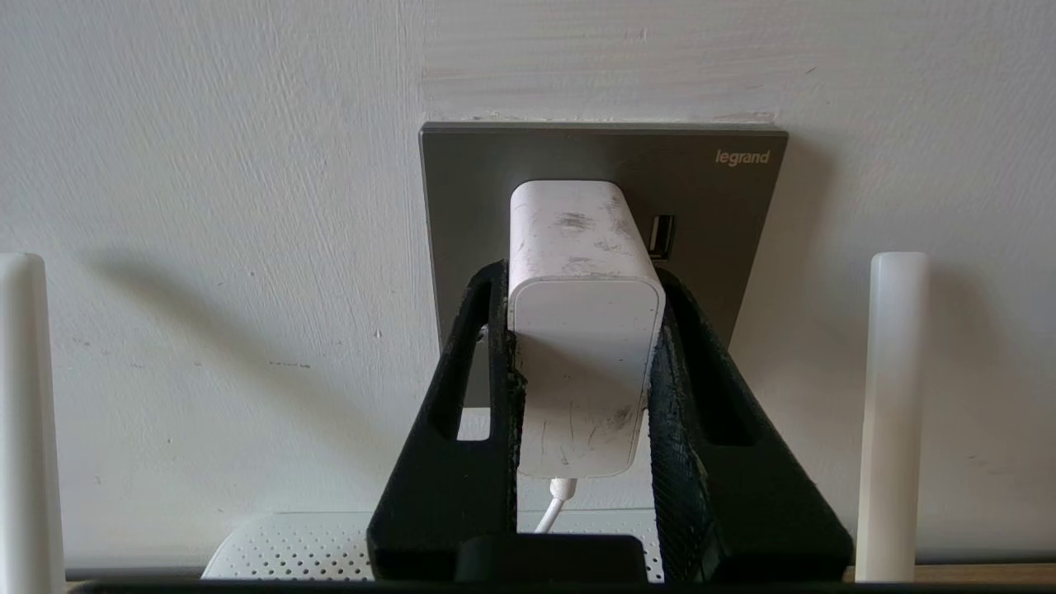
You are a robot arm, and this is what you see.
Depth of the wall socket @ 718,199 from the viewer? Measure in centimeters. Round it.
about 14 centimeters
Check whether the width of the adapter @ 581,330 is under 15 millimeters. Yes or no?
no
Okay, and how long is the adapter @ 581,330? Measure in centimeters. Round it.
about 7 centimeters
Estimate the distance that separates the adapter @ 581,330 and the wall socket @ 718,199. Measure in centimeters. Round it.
about 6 centimeters
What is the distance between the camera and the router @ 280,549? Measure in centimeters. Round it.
about 19 centimeters
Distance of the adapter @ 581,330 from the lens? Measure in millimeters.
about 104 millimeters
